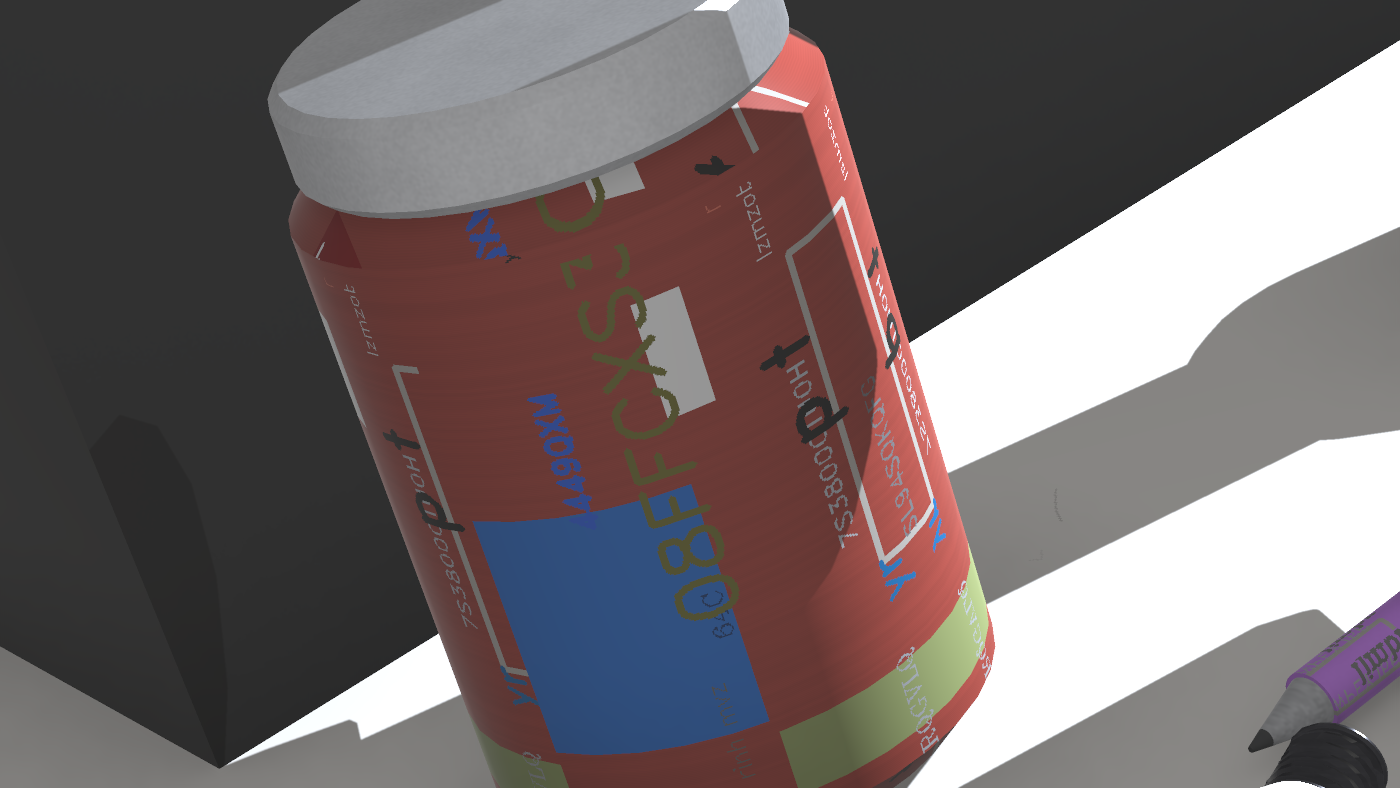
Question: distance camera the spot at <1021, 702>
[cm] Number only.
Answer: 53.0

Question: What's the camera depth reading for the jar at pixel <636, 388>, in cm? Number only.
Answer: 47.8

Question: Is the spot at <1266, 58> or is the spot at <354, 182> the farther one from the camera?
Answer: spot at <1266, 58>

Question: Depth reading at the spot at <1089, 781>, in cm? Number only.
Answer: 50.6

Question: Any idea how far the jar at pixel <636, 388> is from the spot at <354, 182>, in cm? Number only.
Answer: 4.7

